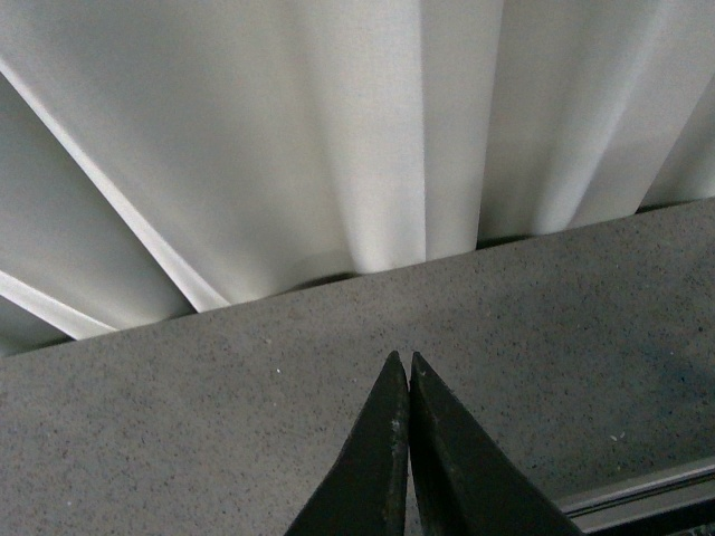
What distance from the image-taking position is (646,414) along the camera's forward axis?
328mm

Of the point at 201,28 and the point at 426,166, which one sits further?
the point at 426,166

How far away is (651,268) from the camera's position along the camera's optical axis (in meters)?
0.397

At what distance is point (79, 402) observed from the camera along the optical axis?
1.299ft

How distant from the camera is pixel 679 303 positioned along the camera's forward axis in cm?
37.4

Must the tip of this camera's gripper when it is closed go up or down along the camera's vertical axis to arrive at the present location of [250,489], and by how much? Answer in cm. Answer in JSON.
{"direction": "down", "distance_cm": 14.1}

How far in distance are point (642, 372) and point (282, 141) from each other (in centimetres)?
32.8

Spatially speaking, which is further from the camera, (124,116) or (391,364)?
(124,116)

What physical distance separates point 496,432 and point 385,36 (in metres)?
0.279

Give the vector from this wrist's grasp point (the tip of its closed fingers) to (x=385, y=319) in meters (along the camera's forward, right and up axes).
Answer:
(0.303, 0.018, -0.020)

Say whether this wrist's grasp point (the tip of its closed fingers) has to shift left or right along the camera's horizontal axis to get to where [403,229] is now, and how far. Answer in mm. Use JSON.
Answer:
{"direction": "right", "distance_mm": 30}

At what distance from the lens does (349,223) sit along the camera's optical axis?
0.388 meters

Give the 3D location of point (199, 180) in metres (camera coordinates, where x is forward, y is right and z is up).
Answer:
(0.301, -0.106, 0.064)

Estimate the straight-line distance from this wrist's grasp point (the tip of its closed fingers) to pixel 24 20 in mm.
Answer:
212

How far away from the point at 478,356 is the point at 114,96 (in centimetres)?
31.3

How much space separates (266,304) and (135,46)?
257 millimetres

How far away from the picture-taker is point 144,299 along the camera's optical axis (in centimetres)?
41.3

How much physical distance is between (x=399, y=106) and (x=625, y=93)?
0.520 feet

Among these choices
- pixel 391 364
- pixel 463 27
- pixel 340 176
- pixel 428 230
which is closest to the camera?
pixel 391 364

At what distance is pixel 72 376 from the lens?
0.413 metres

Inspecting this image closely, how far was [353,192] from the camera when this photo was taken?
1.134 ft

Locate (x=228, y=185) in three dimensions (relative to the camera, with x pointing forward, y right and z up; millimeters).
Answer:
(322, -93, 64)

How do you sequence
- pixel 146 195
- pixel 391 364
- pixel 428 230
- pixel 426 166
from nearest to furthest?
pixel 391 364 → pixel 146 195 → pixel 426 166 → pixel 428 230

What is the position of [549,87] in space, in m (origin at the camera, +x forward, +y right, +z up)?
(0.314, 0.137, 0.133)

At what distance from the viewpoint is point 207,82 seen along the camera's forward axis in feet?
0.858

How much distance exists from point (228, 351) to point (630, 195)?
0.392 meters

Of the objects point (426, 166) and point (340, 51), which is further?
point (426, 166)
